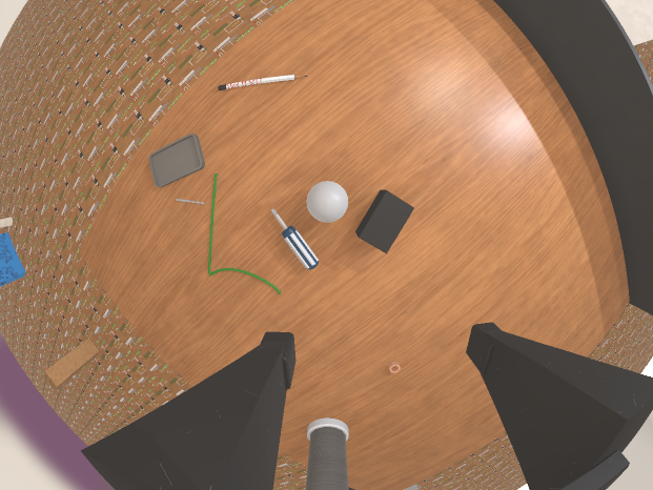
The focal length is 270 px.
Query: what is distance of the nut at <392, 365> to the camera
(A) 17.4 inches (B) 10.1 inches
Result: (A)
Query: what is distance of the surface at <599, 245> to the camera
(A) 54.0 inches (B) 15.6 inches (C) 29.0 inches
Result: (B)
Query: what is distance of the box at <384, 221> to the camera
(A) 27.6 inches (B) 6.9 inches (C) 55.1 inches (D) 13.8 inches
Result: (D)
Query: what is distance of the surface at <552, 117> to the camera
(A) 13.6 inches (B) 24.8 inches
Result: (A)
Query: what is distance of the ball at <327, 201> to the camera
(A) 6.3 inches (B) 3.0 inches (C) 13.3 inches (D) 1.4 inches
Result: (C)
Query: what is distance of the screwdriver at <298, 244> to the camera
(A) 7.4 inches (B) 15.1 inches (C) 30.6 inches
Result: (B)
